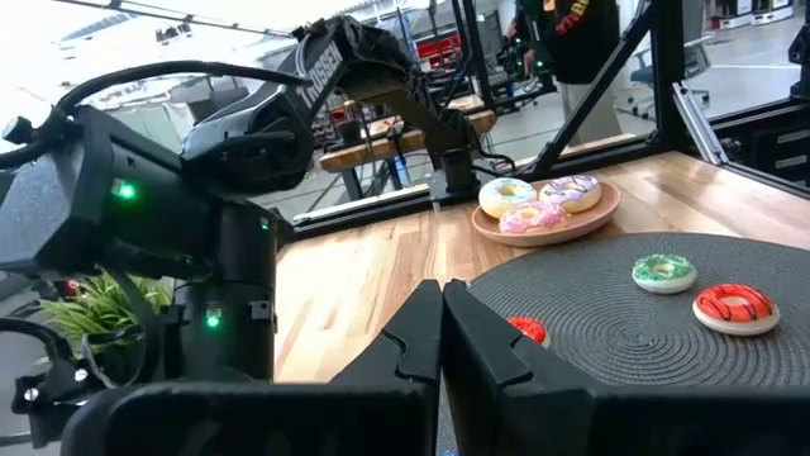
Suppose the fingertips of the gripper sit at the origin. Along the camera axes, x right, y down, z forward, where is the pink-frosted donut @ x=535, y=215, in millimeters?

153, -41, 415

